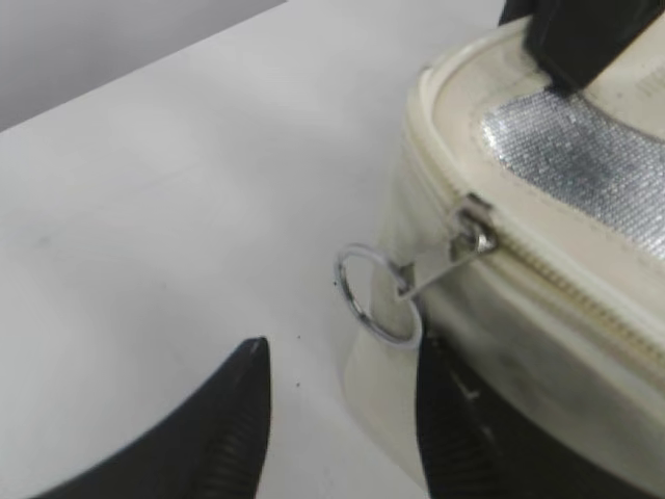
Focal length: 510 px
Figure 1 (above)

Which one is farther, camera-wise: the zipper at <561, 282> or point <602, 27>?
point <602, 27>
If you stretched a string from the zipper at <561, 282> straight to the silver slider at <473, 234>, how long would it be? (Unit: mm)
17mm
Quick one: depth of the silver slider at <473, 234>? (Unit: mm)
96mm
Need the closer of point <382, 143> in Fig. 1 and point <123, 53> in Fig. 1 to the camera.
point <382, 143> in Fig. 1
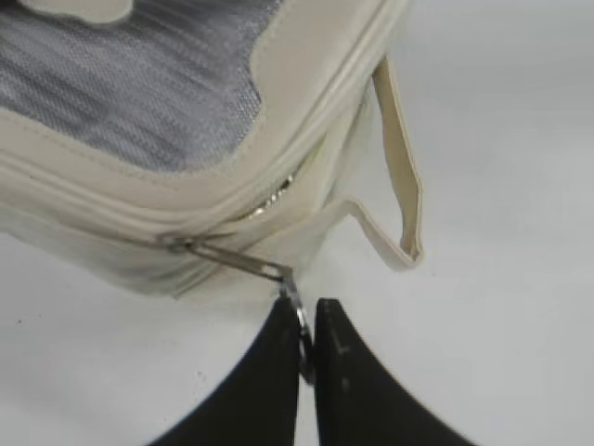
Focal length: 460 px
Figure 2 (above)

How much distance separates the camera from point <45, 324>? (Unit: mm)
252mm
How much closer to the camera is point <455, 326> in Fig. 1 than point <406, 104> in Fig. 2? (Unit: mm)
173mm
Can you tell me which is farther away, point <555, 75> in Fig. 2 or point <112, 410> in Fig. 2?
point <555, 75> in Fig. 2
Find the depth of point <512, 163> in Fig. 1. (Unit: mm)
113mm
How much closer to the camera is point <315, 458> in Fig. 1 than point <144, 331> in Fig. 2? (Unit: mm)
45mm
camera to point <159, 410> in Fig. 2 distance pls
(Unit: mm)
228mm
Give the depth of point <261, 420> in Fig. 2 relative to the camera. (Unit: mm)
68mm
